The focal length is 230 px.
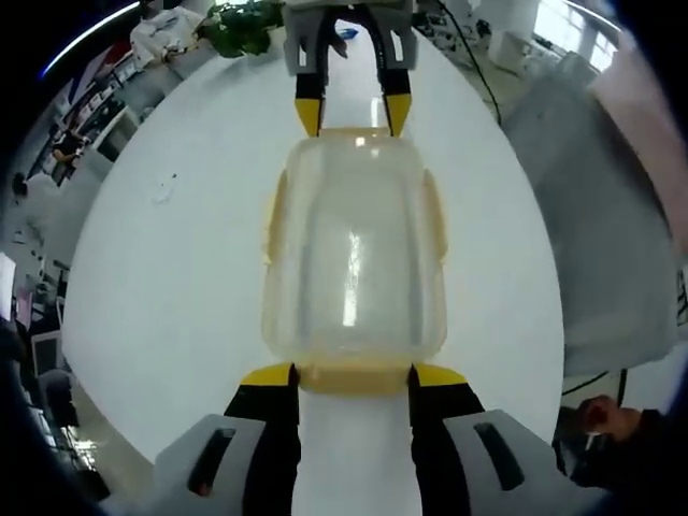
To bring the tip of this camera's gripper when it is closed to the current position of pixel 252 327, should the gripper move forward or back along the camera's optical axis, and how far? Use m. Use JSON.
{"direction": "forward", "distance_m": 0.083}

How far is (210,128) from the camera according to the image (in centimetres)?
35.7

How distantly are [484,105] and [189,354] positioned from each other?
24.38 inches

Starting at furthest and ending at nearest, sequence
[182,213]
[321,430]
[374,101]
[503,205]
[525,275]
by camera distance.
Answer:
[374,101] > [182,213] > [503,205] > [525,275] > [321,430]

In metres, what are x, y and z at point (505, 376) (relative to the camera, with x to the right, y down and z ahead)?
(0.156, 0.119, 0.167)

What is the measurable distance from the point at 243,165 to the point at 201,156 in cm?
12.6

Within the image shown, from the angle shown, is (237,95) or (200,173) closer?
(200,173)

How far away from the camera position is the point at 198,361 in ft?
0.644

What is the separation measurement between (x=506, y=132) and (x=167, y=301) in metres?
0.606

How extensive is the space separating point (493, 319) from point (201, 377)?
0.319 m

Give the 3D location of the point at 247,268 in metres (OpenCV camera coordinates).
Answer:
(-0.112, 0.011, 0.231)

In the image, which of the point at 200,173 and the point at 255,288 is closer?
the point at 255,288

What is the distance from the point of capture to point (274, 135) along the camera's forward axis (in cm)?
30.9

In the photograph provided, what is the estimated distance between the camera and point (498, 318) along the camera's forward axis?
189 millimetres

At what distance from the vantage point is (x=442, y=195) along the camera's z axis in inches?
9.60

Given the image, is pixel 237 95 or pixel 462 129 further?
pixel 237 95

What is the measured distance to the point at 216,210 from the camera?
0.873 ft

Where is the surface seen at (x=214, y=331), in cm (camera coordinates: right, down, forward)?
(-14.9, 8.0, 20.8)

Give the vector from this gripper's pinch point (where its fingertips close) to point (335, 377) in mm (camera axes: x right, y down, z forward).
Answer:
(-5, 13, -16)

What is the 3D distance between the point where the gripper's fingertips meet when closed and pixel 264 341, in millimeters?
116

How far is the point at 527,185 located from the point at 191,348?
0.487 m

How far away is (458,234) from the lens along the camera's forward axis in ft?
0.736

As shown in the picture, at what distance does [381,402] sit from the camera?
17.4 centimetres

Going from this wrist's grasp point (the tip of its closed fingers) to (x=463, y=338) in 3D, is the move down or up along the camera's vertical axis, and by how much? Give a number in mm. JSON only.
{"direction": "down", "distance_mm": 25}

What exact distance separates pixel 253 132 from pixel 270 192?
0.159 m

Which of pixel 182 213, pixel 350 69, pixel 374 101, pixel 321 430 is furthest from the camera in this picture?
pixel 350 69

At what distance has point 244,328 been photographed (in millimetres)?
208
